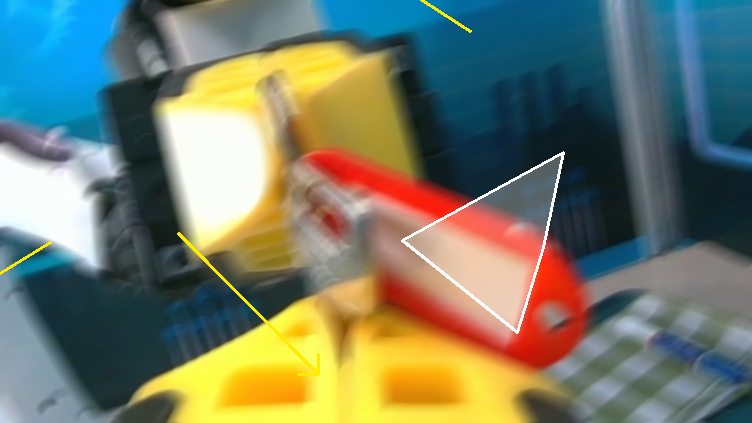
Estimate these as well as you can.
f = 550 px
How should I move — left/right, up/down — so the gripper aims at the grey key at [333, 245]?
left by 0.2 cm, up by 2.2 cm
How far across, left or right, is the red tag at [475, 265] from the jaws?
right by 1.7 cm
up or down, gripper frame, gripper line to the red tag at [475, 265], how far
up by 2.5 cm
